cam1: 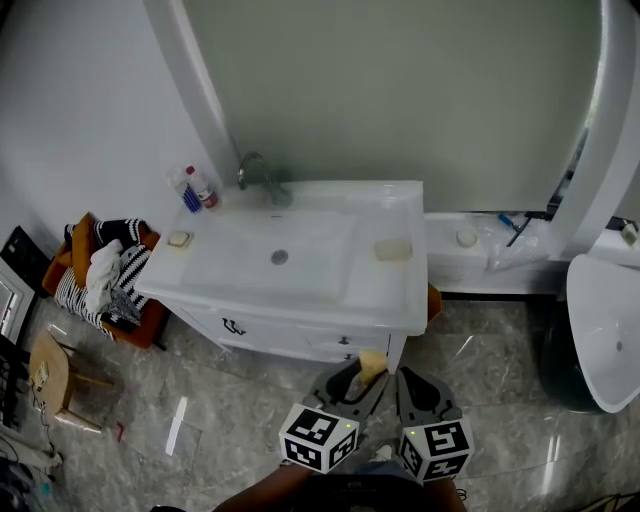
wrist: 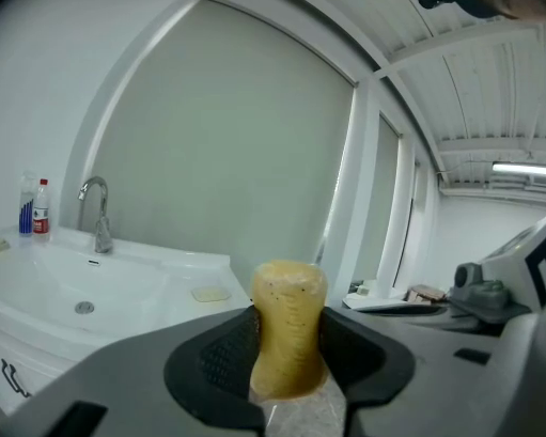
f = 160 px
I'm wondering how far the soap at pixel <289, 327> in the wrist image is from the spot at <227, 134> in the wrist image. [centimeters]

96.6

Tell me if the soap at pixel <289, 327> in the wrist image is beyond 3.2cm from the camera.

Yes

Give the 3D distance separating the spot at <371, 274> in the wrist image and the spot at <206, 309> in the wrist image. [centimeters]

190.7

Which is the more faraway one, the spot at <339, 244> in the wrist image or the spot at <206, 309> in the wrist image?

spot at <339, 244> in the wrist image

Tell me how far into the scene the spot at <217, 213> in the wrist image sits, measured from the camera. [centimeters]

86.0

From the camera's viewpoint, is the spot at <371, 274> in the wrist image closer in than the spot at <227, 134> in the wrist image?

No

